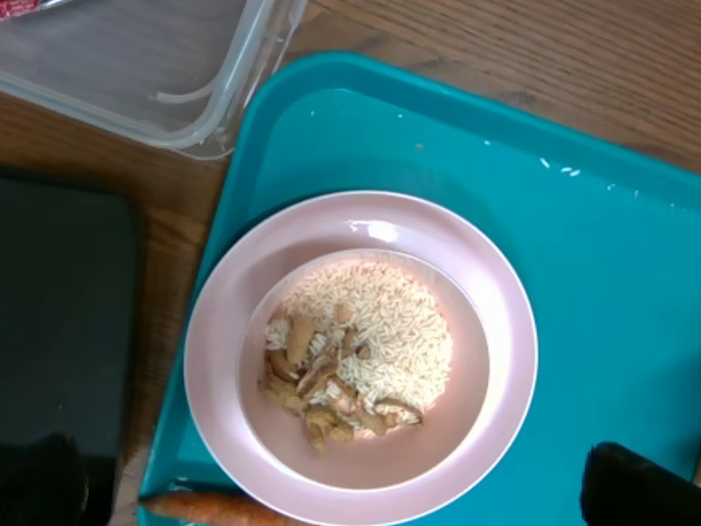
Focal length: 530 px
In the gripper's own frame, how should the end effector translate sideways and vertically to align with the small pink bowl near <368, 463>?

Move the gripper 1.8 centimeters right and 13.5 centimeters down.

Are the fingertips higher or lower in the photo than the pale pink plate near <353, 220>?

In the photo, the fingertips appear lower than the pale pink plate near <353, 220>.

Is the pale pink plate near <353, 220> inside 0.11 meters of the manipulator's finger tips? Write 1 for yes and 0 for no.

0

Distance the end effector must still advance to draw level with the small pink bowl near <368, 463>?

Approx. 13.1 centimeters.

